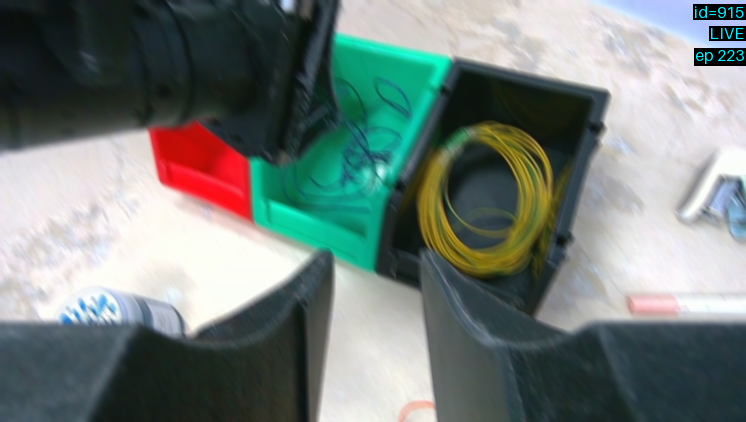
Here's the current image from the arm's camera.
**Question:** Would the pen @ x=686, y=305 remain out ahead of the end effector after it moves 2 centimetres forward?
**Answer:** yes

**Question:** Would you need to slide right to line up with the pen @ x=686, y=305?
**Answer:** yes

